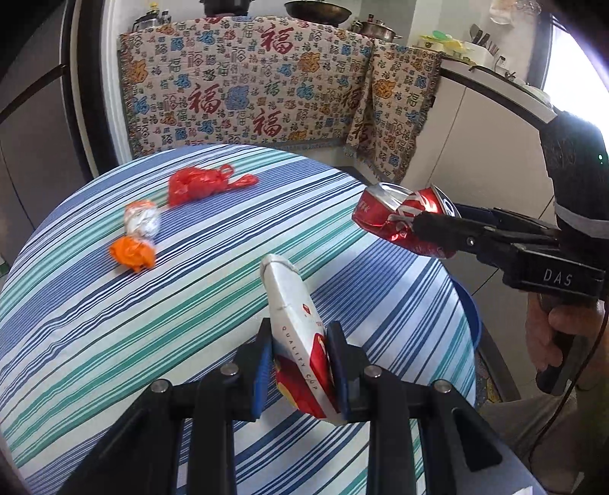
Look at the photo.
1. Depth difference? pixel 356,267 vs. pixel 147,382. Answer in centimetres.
10.3 cm
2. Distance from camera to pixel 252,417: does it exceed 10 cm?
No
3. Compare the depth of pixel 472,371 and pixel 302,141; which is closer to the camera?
Pixel 472,371
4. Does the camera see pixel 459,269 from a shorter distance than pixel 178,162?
No
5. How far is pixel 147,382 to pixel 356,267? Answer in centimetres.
21.8 cm
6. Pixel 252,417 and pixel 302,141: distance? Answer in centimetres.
101.1 cm
